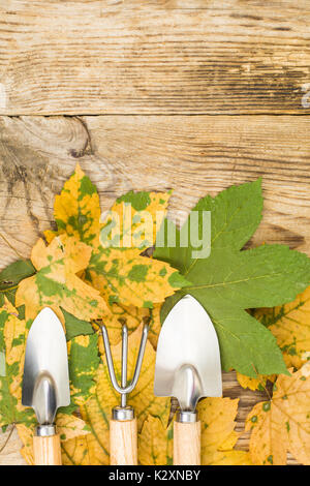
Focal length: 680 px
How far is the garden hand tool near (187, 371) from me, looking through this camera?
About 59.6 cm

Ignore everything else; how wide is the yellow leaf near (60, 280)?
About 7.7 cm

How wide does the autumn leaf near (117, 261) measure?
About 13.5 cm

